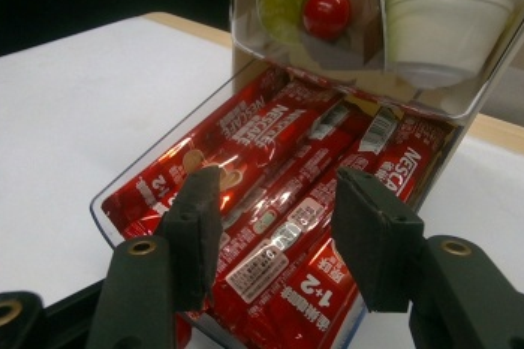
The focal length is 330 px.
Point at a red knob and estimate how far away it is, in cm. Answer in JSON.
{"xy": [328, 12], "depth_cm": 11.9}
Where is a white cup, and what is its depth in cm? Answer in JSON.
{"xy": [446, 26], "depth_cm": 12.2}
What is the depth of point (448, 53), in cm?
12.5
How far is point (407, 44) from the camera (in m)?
0.13
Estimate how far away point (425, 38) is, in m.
0.13
